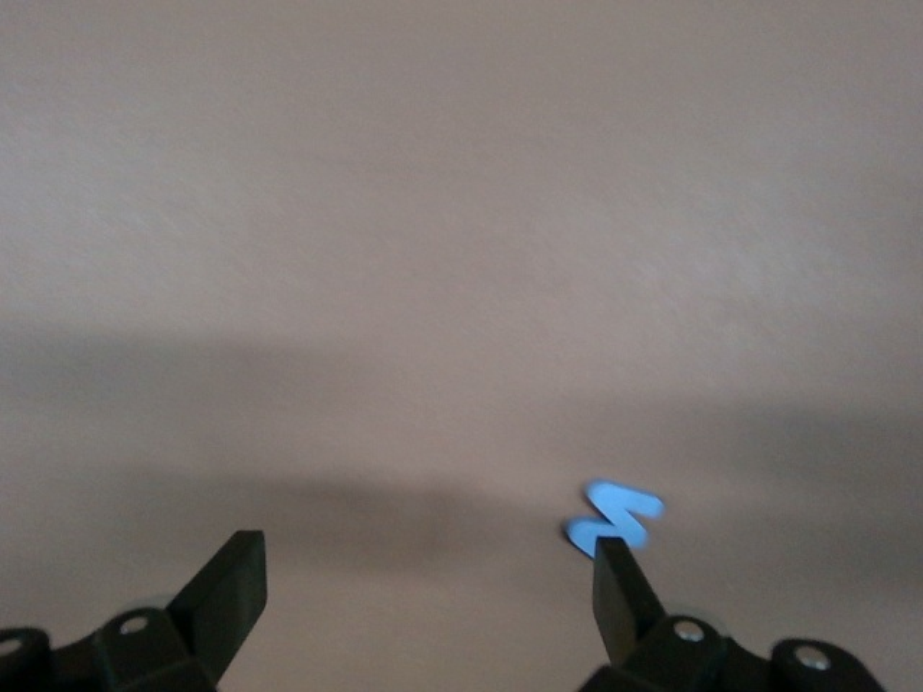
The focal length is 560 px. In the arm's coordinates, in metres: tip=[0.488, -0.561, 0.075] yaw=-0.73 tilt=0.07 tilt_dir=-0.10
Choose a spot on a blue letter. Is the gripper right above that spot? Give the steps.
Blue letter: at (613, 516)
Spot straight below the gripper: (432, 486)
Error right in the picture ≈ 0.079 m
Error up in the picture ≈ -0.014 m
Picture right, in the arm's axes = (cos(yaw), sin(yaw)) = (cos(-0.73), sin(-0.73)) = (0.745, -0.667)
Picture up, in the arm's axes = (-sin(yaw), cos(yaw)) = (0.667, 0.745)
Move = error right * picture right + error up * picture up = 0.079 * (0.745, -0.667) + (-0.014) * (0.667, 0.745) = (0.050, -0.063) m
Target = tip + move = (0.488, -0.561) + (0.050, -0.063) = (0.538, -0.624) m
Distance to move = sqrt(0.050^2 + (-0.063)^2) = 0.080 m
Lined up (within 0.02 m)? 0.080 >= 0.02, so no
